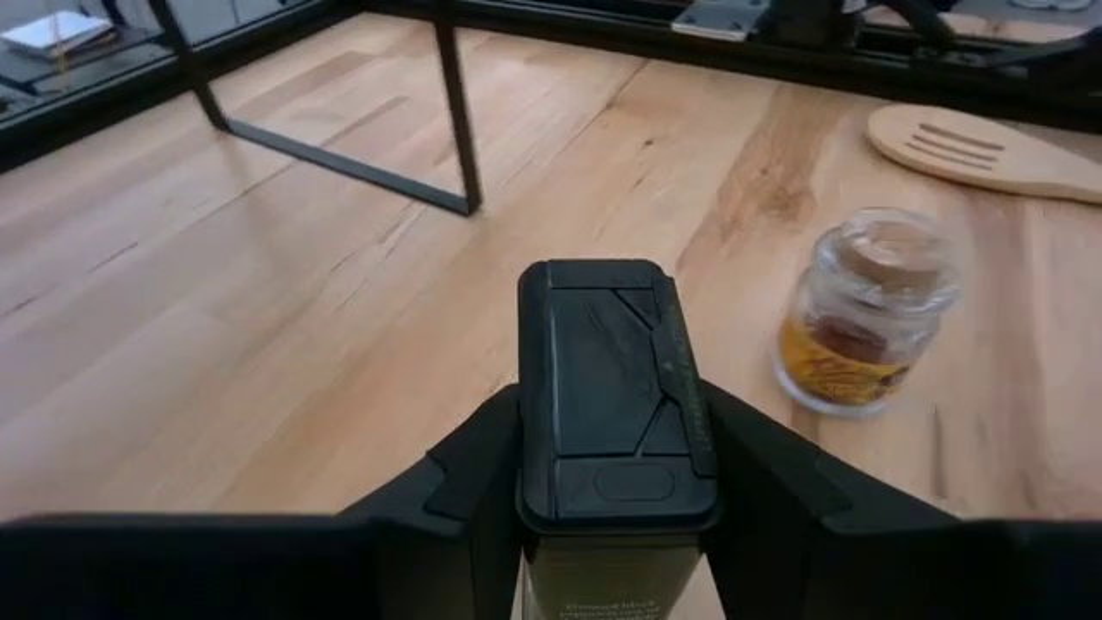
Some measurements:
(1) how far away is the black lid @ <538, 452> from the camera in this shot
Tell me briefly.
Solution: Looks like 3.3 in.
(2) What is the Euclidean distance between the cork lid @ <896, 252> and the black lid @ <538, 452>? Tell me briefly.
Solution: Roughly 4.9 in in a straight line.
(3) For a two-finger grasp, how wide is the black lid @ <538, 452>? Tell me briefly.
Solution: I'd say 1.2 in.
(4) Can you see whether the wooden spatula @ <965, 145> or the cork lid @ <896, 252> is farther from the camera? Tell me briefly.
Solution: The wooden spatula is the more distant one.
